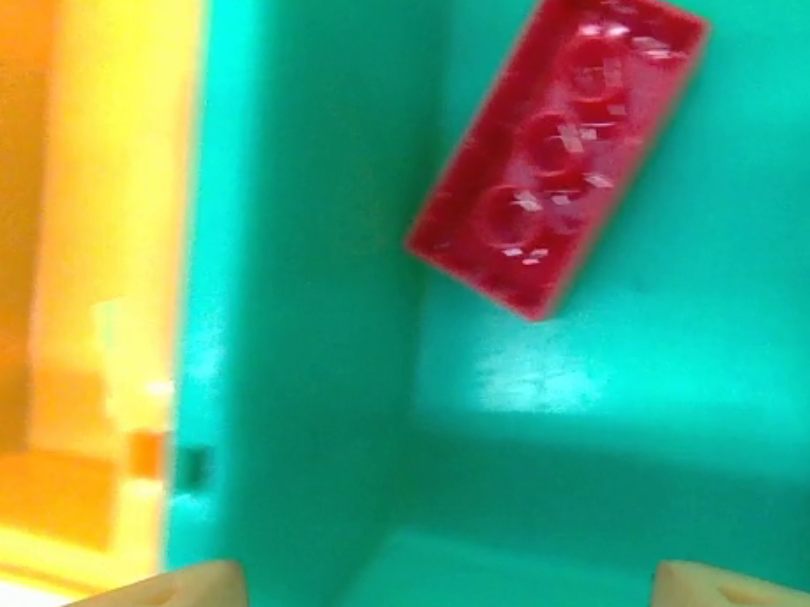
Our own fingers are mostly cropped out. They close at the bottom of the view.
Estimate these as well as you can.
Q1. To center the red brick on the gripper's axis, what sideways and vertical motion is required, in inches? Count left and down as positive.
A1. [-0.9, -1.9]

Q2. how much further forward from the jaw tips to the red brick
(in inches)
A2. 2.7

